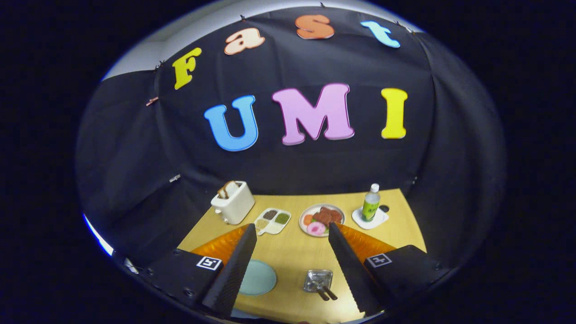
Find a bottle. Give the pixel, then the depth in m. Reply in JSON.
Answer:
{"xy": [371, 203], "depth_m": 0.463}

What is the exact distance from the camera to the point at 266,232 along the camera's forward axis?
608 millimetres

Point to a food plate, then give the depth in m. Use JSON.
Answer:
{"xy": [322, 220], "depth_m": 0.586}

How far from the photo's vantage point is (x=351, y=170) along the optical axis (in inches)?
31.09

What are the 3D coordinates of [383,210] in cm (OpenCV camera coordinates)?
(44.2, 25.2, 55.1)

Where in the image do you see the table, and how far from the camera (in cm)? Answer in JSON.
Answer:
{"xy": [294, 253], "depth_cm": 46.8}

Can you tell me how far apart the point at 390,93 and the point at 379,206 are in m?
0.66

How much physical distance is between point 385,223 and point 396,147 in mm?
490

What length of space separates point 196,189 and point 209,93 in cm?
87.3

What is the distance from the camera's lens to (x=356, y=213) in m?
0.59

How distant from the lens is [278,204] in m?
0.81

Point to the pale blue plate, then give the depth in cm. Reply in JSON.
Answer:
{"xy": [259, 277], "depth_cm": 36.8}

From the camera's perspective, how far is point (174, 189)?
3.098 ft

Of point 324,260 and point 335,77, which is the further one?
point 335,77

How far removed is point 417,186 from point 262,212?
3.540 ft

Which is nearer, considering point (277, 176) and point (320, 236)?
point (320, 236)

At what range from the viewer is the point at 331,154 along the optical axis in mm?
763

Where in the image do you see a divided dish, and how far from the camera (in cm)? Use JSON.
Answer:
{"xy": [272, 220], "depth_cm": 66.8}

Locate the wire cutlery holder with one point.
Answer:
(317, 280)

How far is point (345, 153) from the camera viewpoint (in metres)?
0.75

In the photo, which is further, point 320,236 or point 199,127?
point 199,127

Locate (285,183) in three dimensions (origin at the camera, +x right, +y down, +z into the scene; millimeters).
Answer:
(-13, 147, 899)

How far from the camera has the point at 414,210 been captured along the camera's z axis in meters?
0.75
